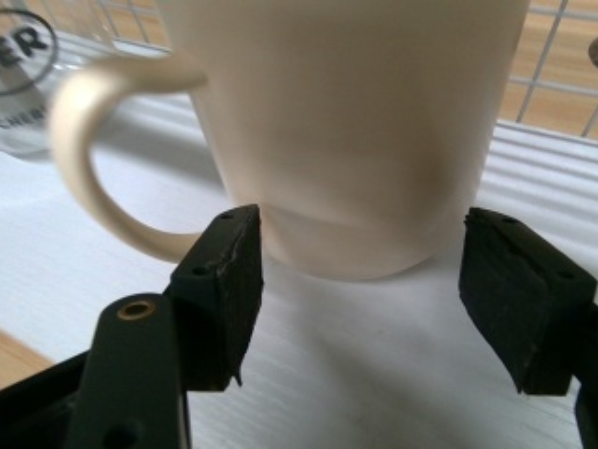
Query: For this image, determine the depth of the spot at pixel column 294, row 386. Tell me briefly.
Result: About 11.4 centimeters from the camera.
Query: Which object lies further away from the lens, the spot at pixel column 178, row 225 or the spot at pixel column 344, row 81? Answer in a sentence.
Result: The spot at pixel column 178, row 225 is the farther one.
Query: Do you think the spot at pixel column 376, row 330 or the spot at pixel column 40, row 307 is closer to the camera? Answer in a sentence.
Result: That would be the spot at pixel column 376, row 330.
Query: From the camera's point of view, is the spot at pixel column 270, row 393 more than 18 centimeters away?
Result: No
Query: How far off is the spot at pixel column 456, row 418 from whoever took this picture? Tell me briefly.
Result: 10.2 centimeters from the camera.
